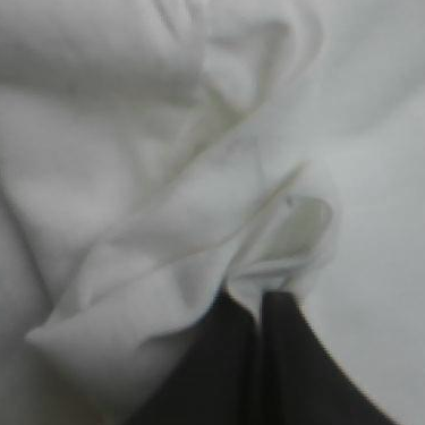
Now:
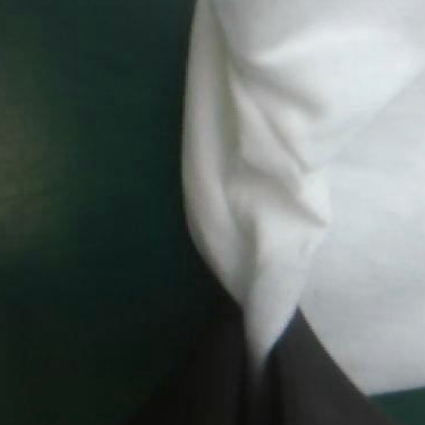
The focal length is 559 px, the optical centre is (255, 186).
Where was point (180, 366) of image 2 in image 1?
on the gripper
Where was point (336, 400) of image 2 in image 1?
on the gripper
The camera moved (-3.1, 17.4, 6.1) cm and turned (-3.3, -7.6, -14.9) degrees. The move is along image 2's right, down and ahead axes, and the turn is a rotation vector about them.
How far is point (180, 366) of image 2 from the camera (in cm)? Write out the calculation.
Same point in image 1: it moves with the camera, so can't triangulate
Estimated depth ≈ 8.7 cm
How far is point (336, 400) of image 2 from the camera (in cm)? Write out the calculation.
Same point in image 1: it moves with the camera, so can't triangulate
Estimated depth ≈ 7.7 cm
